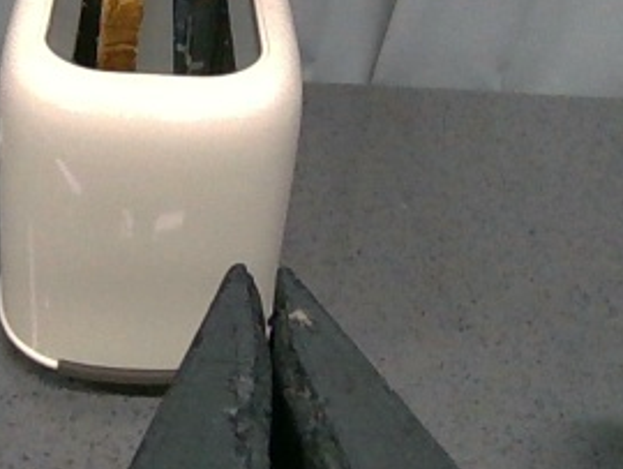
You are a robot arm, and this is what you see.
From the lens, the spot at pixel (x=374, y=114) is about 67.9 centimetres away.
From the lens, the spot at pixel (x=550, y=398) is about 49.4 centimetres away.
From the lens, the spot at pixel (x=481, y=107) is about 70.6 centimetres away.
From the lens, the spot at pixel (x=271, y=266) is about 42.7 centimetres away.
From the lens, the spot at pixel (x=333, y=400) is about 8.0 centimetres away.
